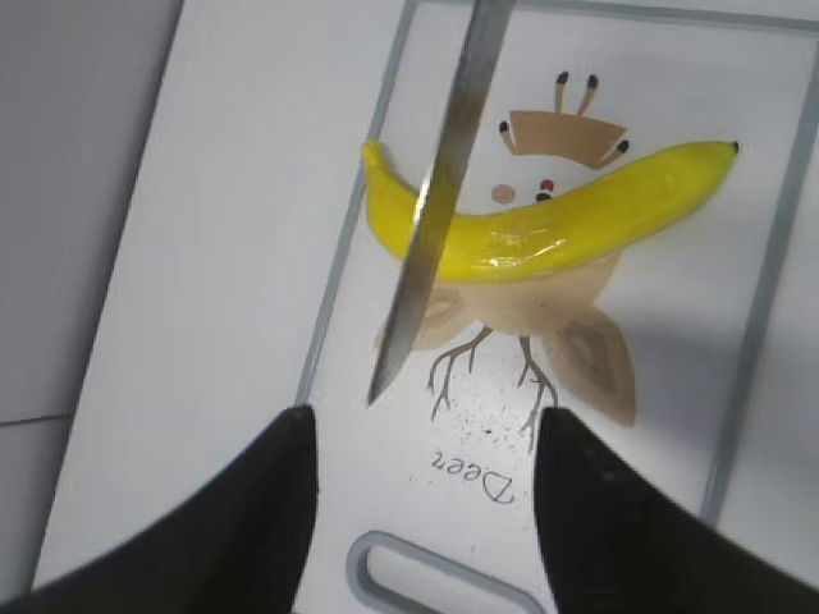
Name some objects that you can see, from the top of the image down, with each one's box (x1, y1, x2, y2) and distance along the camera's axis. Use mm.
white cutting board: [297, 3, 814, 613], 332 mm
yellow banana: [362, 141, 738, 283], 283 mm

